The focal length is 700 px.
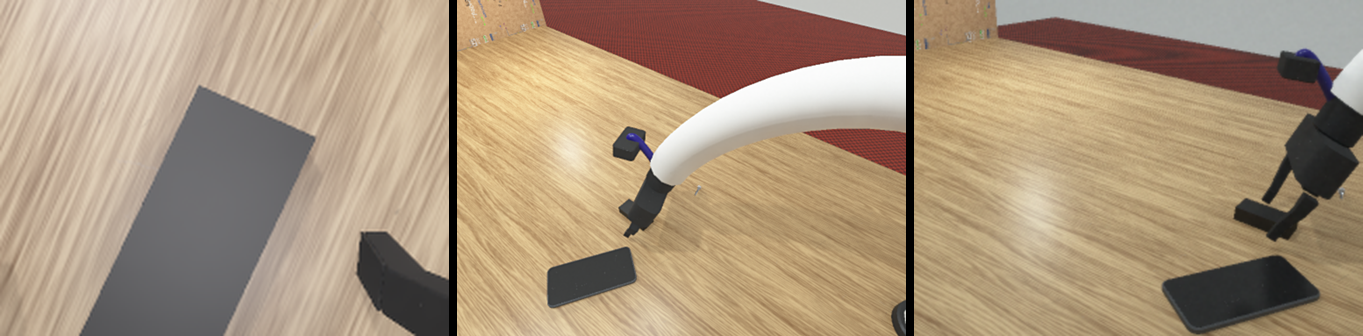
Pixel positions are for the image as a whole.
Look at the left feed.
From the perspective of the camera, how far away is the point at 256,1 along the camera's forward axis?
0.196 meters

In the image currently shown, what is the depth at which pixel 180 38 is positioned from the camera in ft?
0.640

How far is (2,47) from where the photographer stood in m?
0.194

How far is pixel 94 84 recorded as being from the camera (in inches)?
7.61

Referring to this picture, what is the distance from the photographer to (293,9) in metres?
0.196

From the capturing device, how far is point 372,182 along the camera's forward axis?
0.191 m
